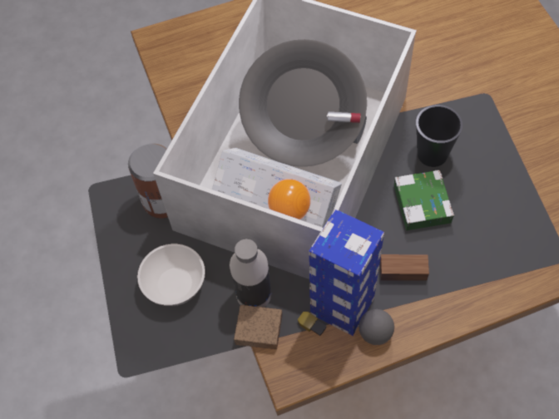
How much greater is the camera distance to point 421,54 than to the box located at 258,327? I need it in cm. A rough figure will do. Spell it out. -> twenty-six centimetres
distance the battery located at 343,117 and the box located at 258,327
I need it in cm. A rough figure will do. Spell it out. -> thirty-four centimetres
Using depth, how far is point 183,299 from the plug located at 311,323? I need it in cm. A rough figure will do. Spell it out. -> nineteen centimetres
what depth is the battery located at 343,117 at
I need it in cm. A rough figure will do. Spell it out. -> one hundred twenty-three centimetres
